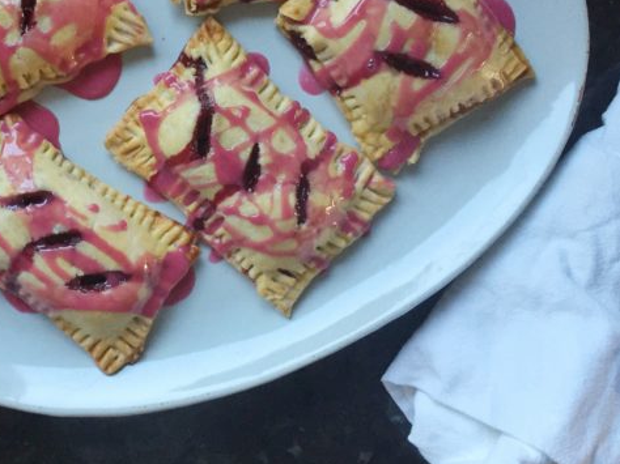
(1) With the gripper opened to 20 cm, will the square pastry at (247, 167) fit between the fingers? True or false?
Solution: true
(2) What is the maximum extent of the square pastry at (247, 167), in centimeters? Just the number.
Solution: 11.3
(3) Work out how far the square pastry at (247, 167) is from the camera's viewpoint. Use centimeters. Just the number.
Solution: 64.9
